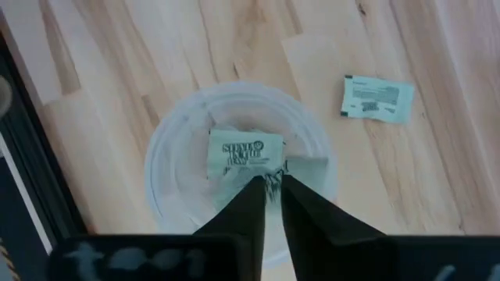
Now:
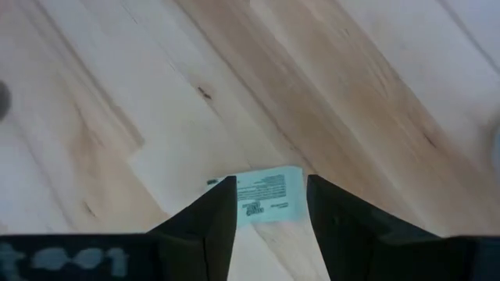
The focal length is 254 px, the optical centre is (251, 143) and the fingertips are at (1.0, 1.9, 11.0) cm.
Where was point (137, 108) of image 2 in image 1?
[304, 1]
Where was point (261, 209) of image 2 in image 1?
[377, 108]
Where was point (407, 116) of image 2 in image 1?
out of view
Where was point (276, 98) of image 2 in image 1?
[412, 30]
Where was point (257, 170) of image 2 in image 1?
[381, 79]
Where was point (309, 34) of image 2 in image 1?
out of view
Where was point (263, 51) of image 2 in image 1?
out of view
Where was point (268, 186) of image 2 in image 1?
[386, 93]
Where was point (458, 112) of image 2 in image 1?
out of view
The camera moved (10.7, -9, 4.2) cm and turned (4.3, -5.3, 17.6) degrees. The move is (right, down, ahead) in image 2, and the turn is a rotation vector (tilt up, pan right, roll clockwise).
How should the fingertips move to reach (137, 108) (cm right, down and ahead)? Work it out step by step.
In image 1: (304, 1)
Lens distortion: small
Without the rotation = (304, 1) rotated by (-4.3, 5.3, -17.6) degrees = (284, 10)
Parallax in x = 284 - 137 = 147 px
Pixels from centre = 284 - 251 = 33 px
Depth = (focal length * move right - pixels from centre * move ahead) / parallax = (254 * 10.7 - 33 * 4.2) / 147 = (2717.8 - 138.6) / 147 = 2579.2 / 147 = 17.5 cm
Right of the camera = (x - centre x) * depth / focal length = (137 - 251) * 17.5 / 254 = -7.9 cm
Down from the camera = (y - centre y) * depth / focal length = (108 - 143) * 17.5 / 254 = -2.4 cm
Offset = (right, down, depth) - fingertips = (-7.9, -2.4, 17.5) - (1.0, 1.9, 11.0) = (-8.9, -4.3, 6.5) cm
Between the fingers? no
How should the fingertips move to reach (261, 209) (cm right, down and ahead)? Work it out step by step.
In image 1: (377, 108)
Lens distortion: small
Without the rotation = (377, 108) rotated by (-4.3, 5.3, -17.6) degrees = (391, 84)
Parallax in x = 391 - 261 = 130 px
Pixels from centre = 391 - 251 = 140 px
Depth = (focal length * move right - pixels from centre * move ahead) / parallax = (254 * 10.7 - 140 * 4.2) / 130 = (2717.8 - 588) / 130 = 2129.8 / 130 = 16.4 cm
Right of the camera = (x - centre x) * depth / focal length = (261 - 251) * 16.4 / 254 = 0.6 cm
Down from the camera = (y - centre y) * depth / focal length = (209 - 143) * 16.4 / 254 = 4.3 cm
Offset = (right, down, depth) - fingertips = (0.6, 4.3, 16.4) - (1.0, 1.9, 11.0) = (-0.4, 2.4, 5.4) cm
Between the fingers? no
